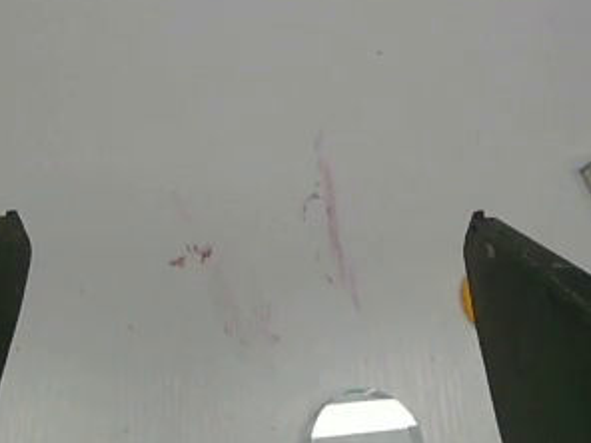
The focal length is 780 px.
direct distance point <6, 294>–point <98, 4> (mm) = 377
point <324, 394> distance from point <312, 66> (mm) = 208
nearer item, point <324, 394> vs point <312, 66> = point <324, 394>
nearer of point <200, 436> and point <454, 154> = point <200, 436>
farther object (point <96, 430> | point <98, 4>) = point <98, 4>
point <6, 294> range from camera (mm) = 141
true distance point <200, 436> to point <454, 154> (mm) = 241
